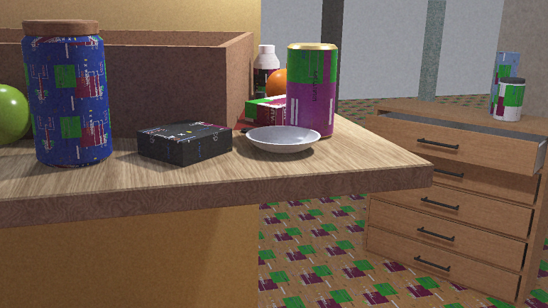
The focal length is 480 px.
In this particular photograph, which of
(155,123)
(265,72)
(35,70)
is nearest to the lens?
(35,70)

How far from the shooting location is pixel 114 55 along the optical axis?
0.59m

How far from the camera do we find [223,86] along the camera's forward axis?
0.60m

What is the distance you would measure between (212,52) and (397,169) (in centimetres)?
26.3

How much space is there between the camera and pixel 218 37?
96.2cm

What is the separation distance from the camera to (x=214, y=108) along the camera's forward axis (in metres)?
0.61

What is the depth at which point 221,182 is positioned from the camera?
0.48 m

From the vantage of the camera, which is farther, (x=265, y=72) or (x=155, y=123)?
(x=265, y=72)

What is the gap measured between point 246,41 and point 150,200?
0.45 metres

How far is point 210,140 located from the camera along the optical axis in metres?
0.54

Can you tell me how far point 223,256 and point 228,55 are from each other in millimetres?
919

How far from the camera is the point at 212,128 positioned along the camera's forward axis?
0.56 metres

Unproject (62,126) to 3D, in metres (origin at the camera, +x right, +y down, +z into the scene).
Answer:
(-0.219, -0.028, 0.487)

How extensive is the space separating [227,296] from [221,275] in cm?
7.7

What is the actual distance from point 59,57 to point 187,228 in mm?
945

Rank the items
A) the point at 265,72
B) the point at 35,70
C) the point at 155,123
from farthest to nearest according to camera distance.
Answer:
the point at 265,72
the point at 155,123
the point at 35,70

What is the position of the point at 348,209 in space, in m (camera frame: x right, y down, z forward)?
(0.411, 0.302, 2.625)

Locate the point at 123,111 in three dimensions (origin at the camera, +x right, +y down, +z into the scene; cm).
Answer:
(-19.6, -5.5, 61.6)

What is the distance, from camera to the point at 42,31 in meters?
0.46

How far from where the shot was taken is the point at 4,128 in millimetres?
555

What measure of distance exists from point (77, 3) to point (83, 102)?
2.442 feet

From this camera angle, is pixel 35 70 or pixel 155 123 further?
pixel 155 123

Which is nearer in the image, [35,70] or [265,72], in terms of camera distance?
[35,70]
